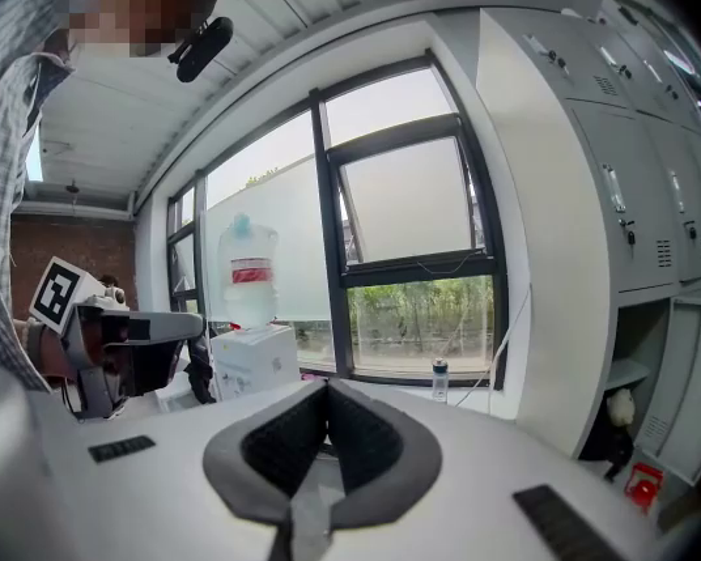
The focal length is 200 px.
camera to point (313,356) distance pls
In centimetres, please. 144.6 cm
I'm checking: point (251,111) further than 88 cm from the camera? Yep
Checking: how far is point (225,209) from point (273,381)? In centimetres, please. 179.4 cm
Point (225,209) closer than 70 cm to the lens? Nope
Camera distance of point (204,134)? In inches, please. 53.8 in
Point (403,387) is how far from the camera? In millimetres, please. 1059 mm
